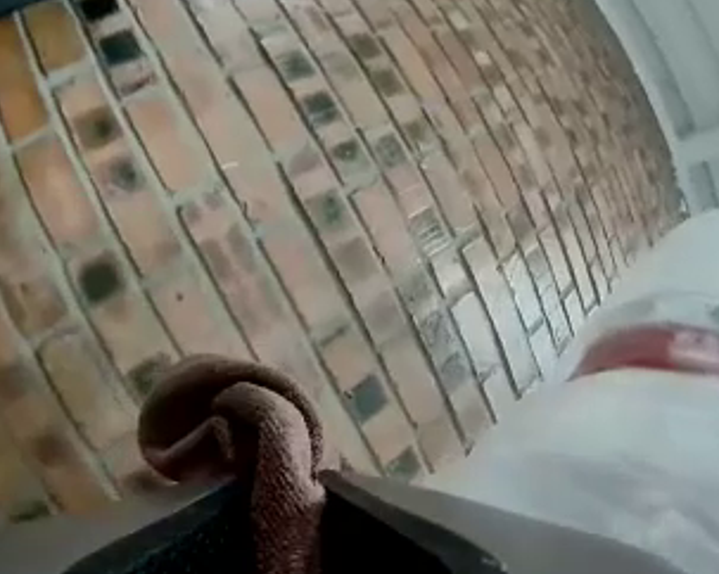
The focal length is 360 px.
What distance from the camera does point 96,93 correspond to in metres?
0.275

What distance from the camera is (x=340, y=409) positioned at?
0.376 m

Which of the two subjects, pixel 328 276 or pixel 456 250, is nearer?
pixel 328 276

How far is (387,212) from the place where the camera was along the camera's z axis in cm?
42.9

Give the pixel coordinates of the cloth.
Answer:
(259, 515)

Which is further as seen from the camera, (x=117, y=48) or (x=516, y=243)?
(x=516, y=243)

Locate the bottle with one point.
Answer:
(691, 409)

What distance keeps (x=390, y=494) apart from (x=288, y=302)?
28.3cm

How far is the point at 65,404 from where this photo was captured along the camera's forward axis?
242mm

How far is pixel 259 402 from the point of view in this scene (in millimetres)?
104

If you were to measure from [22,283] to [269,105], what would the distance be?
313mm

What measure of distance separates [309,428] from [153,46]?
0.423m

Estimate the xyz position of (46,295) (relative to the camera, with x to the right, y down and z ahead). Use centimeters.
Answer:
(-27.4, 0.6, 24.2)

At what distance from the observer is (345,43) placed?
1.412ft

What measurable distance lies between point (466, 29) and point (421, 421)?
0.644 metres

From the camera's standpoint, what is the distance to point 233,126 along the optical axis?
0.345 m

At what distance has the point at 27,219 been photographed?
0.237 metres

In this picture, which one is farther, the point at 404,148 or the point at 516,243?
the point at 516,243

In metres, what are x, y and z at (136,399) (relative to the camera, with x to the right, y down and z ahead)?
(-0.199, 0.104, 0.275)
